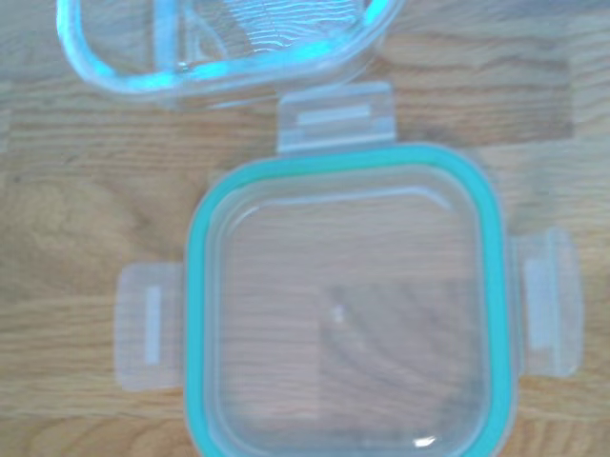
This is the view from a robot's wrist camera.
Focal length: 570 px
Q: How far is the lid located at (349,305) to point (257,354)? In centimetres, please. Round it.
A: about 4 centimeters
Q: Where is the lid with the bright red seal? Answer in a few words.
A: No red seal; it's teal.
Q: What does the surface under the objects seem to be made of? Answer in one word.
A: Wood
Q: Roughly how much farther back than the lid located at (349,305) is point (18,146)? In centimetres, please. Round it.
A: about 4 centimeters
Q: how far point (18,146) from point (172,59)
In centimetres, please. Round it.
A: about 8 centimeters
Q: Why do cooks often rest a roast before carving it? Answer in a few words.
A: To keep it juicy
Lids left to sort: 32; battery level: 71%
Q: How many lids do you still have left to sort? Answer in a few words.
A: 32 lids
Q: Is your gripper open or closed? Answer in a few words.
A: Can't tell; no gripper is visible.
